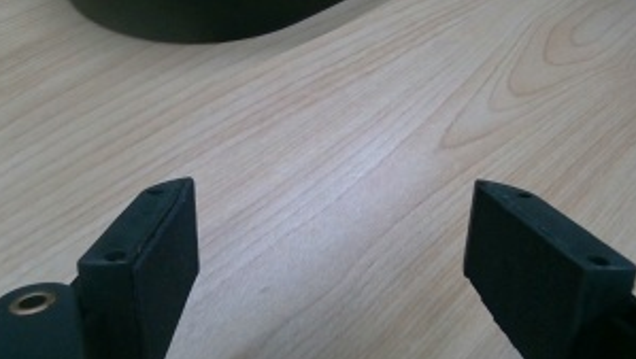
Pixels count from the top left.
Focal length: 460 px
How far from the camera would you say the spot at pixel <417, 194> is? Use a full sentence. In this image, the depth of the spot at pixel <417, 194> is roughly 15.8 centimetres.
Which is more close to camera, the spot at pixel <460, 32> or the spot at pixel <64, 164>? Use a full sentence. Comparing the spot at pixel <460, 32> and the spot at pixel <64, 164>, the smaller distance from the camera belongs to the spot at pixel <64, 164>.
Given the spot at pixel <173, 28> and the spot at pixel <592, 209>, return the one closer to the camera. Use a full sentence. From the camera's viewpoint, the closer of the spot at pixel <173, 28> and the spot at pixel <592, 209> is the spot at pixel <592, 209>.
